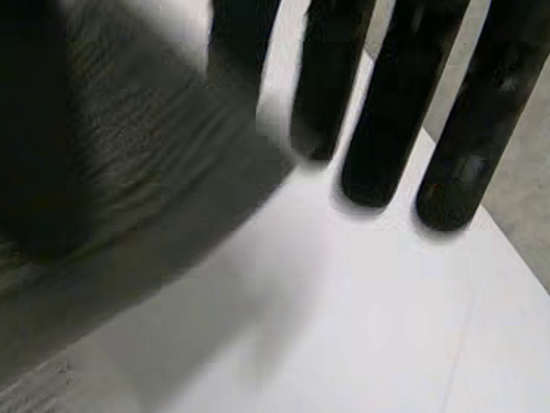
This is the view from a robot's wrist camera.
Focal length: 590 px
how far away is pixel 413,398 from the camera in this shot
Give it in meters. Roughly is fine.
It's 0.27m away.
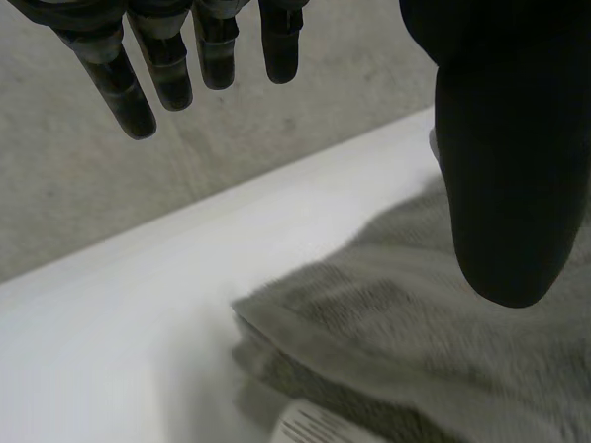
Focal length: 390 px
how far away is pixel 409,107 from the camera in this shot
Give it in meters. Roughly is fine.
It's 0.86m away.
